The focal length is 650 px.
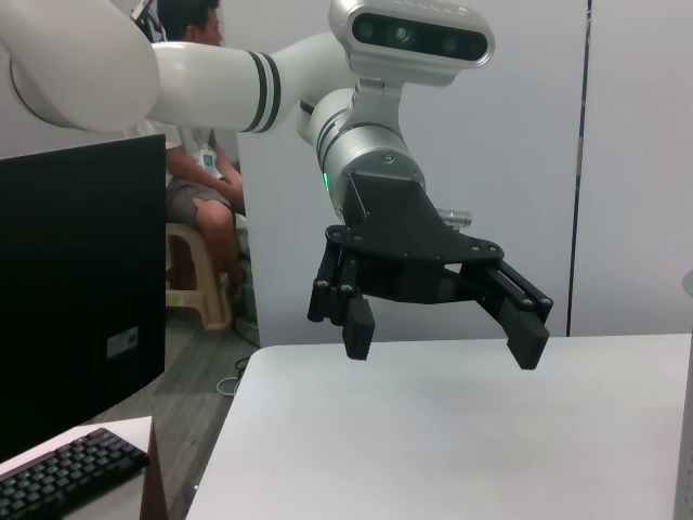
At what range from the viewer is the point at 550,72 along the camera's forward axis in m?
0.707

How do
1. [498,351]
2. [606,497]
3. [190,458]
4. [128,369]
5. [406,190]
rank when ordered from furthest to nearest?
[190,458], [128,369], [498,351], [606,497], [406,190]

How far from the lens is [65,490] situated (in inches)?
33.01

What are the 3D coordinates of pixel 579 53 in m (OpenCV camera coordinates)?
(0.239, -0.222, 0.698)

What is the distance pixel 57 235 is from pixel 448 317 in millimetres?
472

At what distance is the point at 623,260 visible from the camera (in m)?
0.790

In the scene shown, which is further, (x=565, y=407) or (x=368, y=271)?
(x=565, y=407)

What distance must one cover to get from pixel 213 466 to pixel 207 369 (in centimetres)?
181.0

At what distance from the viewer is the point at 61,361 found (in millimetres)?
794

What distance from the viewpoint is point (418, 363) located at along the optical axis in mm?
727

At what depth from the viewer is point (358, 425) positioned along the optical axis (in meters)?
0.622

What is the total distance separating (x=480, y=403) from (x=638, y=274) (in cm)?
29.3

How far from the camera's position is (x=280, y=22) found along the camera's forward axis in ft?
2.347

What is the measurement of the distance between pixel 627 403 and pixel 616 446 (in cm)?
7.7

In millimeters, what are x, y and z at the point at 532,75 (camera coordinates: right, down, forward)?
(193, -203, 711)

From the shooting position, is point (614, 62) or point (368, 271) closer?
point (368, 271)

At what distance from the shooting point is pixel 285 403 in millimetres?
665

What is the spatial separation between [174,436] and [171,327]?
0.795m

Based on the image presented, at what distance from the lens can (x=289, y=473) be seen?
0.559 meters

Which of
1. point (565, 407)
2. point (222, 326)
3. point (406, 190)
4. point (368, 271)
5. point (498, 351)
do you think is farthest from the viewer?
point (222, 326)

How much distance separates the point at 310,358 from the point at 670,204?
44.8 centimetres

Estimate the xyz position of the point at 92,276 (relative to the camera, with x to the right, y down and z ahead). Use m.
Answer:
(-0.313, 0.016, 0.796)

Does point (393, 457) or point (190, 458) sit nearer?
point (393, 457)
